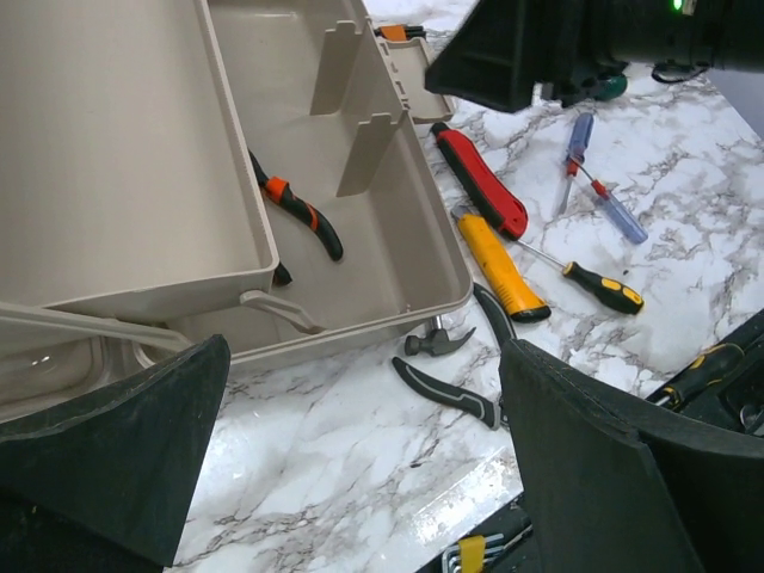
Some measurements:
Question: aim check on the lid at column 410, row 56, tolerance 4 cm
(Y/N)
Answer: N

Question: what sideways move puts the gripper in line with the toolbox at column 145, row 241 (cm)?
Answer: 11.8 cm to the left

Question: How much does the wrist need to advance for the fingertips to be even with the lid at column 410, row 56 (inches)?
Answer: About 13.8 in

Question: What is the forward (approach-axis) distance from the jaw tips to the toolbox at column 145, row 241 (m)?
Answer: About 0.093 m

